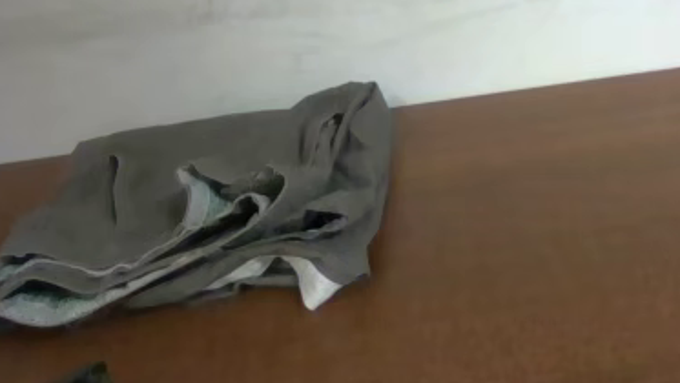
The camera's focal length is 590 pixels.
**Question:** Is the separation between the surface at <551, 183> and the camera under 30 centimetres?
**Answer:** No

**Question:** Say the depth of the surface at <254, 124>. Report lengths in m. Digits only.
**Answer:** 0.554

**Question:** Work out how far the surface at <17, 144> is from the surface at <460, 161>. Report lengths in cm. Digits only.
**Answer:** 47.3

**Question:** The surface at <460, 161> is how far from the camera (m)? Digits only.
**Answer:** 0.504

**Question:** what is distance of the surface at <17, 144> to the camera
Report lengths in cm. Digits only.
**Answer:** 66.6

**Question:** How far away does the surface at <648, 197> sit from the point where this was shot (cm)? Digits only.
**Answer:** 41.0

